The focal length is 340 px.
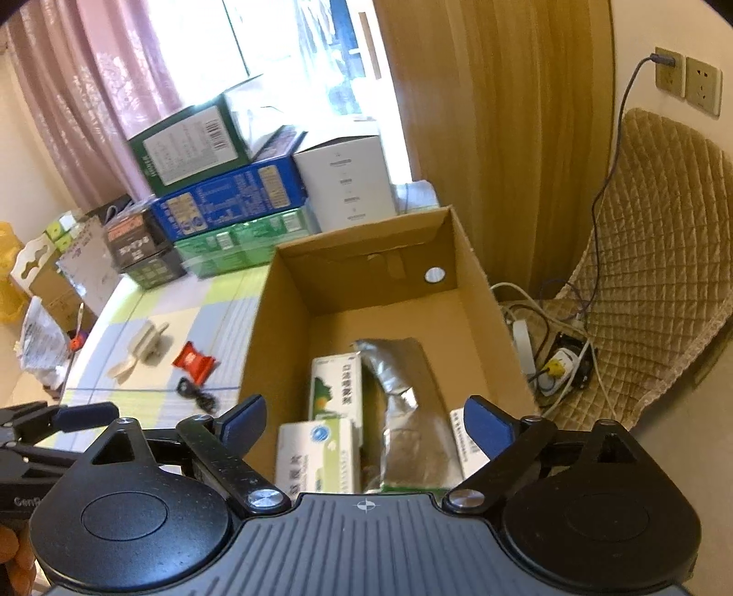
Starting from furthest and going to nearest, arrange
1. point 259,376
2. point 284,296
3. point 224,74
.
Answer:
point 224,74, point 284,296, point 259,376

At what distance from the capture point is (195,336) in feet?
1.701

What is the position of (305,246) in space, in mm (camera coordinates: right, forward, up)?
(-69, 389, 82)

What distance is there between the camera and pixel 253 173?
468 mm

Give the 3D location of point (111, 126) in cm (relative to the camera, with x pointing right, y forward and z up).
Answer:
(-123.0, 112.0, 92.4)

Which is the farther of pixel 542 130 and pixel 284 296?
pixel 542 130

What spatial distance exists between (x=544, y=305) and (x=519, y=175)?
1.116ft

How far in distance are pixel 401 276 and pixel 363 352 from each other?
12.1 cm

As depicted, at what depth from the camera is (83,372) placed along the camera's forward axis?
0.533 metres

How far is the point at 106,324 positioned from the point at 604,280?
114.1cm

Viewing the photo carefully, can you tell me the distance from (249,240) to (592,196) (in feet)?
2.613

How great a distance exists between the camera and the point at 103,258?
1.182 meters

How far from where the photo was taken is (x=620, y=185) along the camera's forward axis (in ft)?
1.684

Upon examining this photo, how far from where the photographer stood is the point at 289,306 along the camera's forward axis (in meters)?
0.402

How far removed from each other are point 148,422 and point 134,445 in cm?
46.6

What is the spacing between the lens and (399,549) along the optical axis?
45 millimetres

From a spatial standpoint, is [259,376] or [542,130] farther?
[542,130]

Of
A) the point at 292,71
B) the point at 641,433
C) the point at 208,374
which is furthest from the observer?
the point at 292,71

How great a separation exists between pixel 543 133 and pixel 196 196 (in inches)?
27.23

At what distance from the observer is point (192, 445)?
0.234 ft

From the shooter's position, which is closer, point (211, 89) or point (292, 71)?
point (211, 89)

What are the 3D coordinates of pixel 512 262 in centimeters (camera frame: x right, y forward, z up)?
(38.7, 83.8, 14.6)

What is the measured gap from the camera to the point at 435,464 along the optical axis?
26.5 cm
